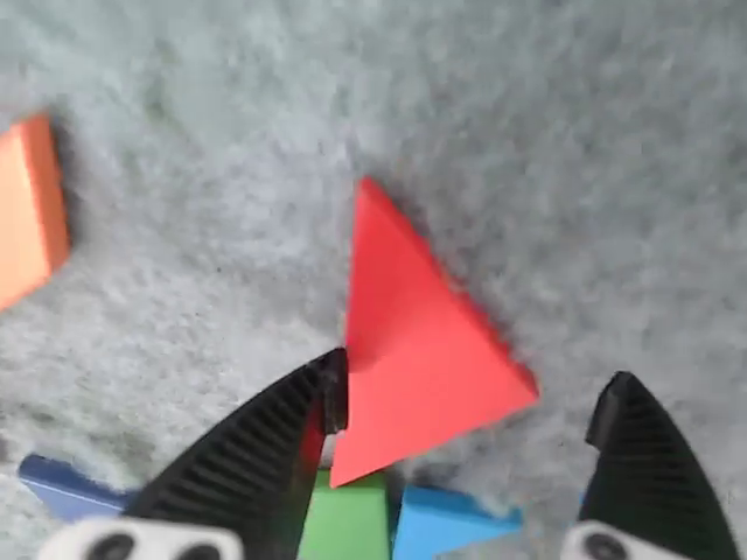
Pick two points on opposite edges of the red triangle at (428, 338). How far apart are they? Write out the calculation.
True span: about 4.0 cm
Endpoints: (345, 331), (507, 346)
Apparent span = sqrt((507 - 345)^2 + (346 - 331)^2) = 163 px
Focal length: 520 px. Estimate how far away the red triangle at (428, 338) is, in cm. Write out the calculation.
Depth = focal length * true span / apparent span = 520 * 4.0 / 163 = 12.8 cm
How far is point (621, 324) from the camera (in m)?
0.12
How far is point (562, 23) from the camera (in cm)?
8.9
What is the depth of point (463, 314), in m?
0.12
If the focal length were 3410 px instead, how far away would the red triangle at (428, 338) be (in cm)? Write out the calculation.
Depth = focal length * true span / apparent span = 3410 * 4.0 / 163 = 83.7 cm
